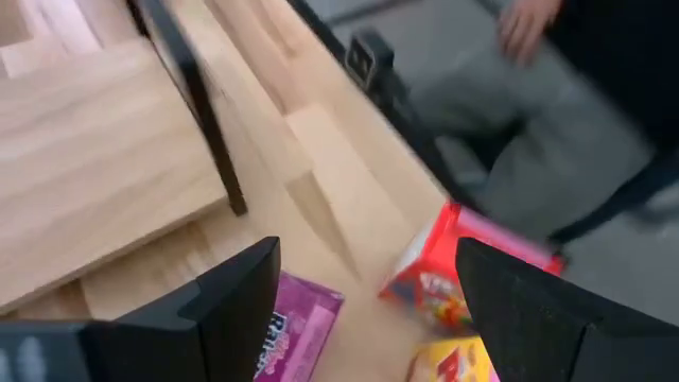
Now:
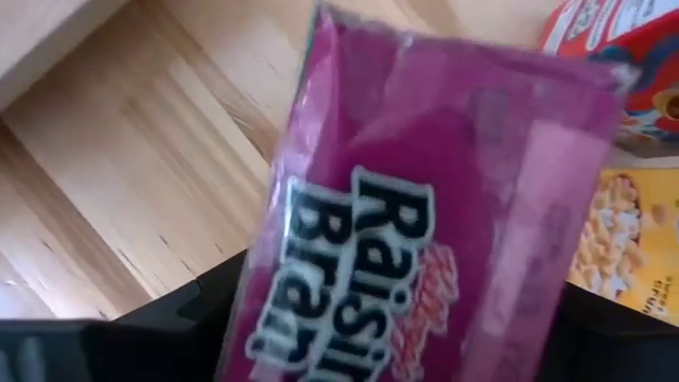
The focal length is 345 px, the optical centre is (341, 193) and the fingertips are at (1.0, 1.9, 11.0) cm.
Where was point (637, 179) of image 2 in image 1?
[430, 350]
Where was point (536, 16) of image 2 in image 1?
[395, 254]
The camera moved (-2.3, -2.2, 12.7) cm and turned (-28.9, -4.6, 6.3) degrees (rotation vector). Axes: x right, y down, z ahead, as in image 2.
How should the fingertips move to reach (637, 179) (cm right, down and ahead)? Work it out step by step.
Match in image 1: (430, 350)
Lens distortion: small
Corrected for the turn = (430, 350) rotated by (28.9, 4.6, -6.3) degrees = (458, 157)
Disparity in x = 458 - 637 = -179 px
Pixels from centre = 458 - 341 = 117 px
Depth = (focal length * move right - pixels from centre * move ahead) / disparity = (345 * (-2.3) - 117 * 12.7) / (-179) = (-793.5 - 1485.9) / (-179) = -2279.4 / (-179) = 12.7 cm
Right of the camera = (x - centre x) * depth / focal length = (637 - 341) * 12.7 / 345 = 10.9 cm
Down from the camera = (y - centre y) * depth / focal length = (179 - 193) * 12.7 / 345 = -0.5 cm
Offset = (right, down, depth) - fingertips = (10.9, -0.5, 12.7) - (1.0, 1.9, 11.0) = (9.9, -2.4, 1.7) cm
If I closed now, would that point be between the fingertips? no
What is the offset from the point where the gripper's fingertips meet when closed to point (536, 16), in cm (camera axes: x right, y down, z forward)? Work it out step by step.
Match in image 1: (395, 254)
Lens distortion: small
Corrected for the turn = (395, 254) rotated by (28.9, 4.6, -6.3) degrees = (424, 66)
Disparity in x = 424 - 536 = -112 px
Pixels from centre = 424 - 341 = 83 px
Depth = (focal length * move right - pixels from centre * move ahead) / disparity = (345 * (-2.3) - 83 * 12.7) / (-112) = (-793.5 - 1054.1) / (-112) = -1847.6 / (-112) = 16.5 cm
Right of the camera: about 9.5 cm
Down from the camera: about -8.7 cm
Offset = (right, down, depth) - fingertips = (9.5, -8.7, 16.5) - (1.0, 1.9, 11.0) = (8.5, -10.6, 5.5) cm
If I closed now, would that point be between the fingertips? no
